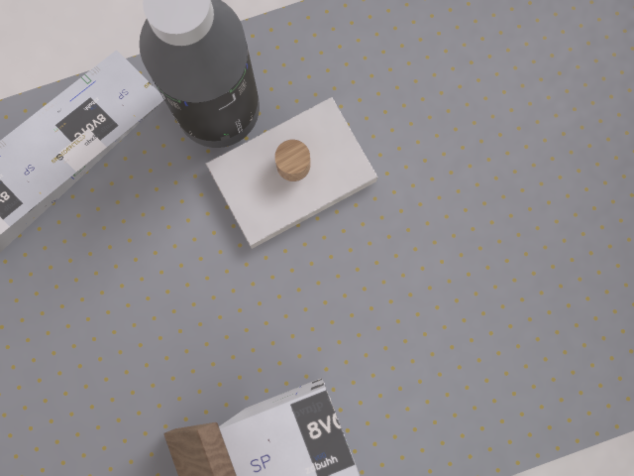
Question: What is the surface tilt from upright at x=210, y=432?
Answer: about 75 degrees

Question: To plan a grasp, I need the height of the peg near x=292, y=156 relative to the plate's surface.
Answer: about 2cm

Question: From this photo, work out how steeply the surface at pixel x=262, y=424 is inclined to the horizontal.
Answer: about 0 degrees

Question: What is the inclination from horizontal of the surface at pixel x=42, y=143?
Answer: about 9 degrees

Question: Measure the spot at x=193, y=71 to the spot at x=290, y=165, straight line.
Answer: about 9cm

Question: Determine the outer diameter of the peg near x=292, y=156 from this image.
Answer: about 2cm

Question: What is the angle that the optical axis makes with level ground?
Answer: about 81 degrees

